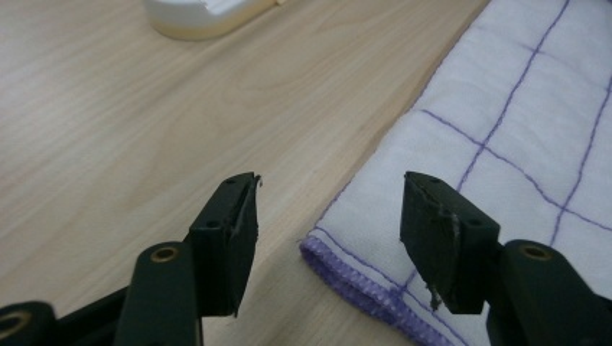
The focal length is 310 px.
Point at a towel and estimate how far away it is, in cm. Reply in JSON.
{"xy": [504, 129], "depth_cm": 17.0}
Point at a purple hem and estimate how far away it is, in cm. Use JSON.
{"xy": [377, 299], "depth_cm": 11.9}
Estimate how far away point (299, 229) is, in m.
0.14
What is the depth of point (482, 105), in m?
0.17
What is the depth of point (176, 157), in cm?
15.5
